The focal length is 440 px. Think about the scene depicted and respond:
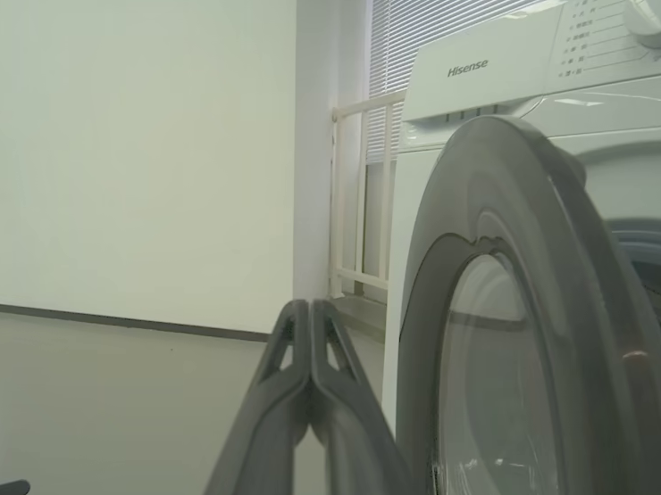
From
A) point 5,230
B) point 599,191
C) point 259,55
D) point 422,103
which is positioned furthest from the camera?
point 5,230

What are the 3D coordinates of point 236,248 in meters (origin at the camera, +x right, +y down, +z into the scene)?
(-0.438, 0.005, 1.995)

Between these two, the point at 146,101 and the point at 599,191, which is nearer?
the point at 599,191

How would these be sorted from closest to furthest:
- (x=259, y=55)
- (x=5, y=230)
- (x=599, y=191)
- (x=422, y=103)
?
1. (x=599, y=191)
2. (x=422, y=103)
3. (x=259, y=55)
4. (x=5, y=230)

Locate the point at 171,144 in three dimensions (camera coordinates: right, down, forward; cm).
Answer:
(-75.6, -48.4, 205.6)

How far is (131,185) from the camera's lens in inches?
82.69

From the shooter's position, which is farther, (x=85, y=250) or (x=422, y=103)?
(x=85, y=250)

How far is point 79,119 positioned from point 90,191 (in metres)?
0.333

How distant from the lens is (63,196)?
205.5cm

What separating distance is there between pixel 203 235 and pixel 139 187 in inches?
15.29

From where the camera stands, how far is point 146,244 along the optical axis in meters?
2.113

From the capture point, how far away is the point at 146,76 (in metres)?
1.963

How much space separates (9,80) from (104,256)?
0.890 metres

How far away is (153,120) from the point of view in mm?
2024

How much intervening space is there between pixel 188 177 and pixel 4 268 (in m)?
0.996

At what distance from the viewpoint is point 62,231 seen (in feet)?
6.763

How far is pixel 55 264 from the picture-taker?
1993 mm

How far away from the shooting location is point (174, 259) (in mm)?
2097

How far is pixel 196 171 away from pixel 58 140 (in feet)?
2.203

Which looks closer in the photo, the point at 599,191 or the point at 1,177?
the point at 599,191

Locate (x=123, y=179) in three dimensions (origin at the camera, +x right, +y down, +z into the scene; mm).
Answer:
(-1016, -333, 2105)

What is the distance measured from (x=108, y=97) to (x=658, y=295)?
7.227 ft

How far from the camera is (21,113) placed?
1.927 meters
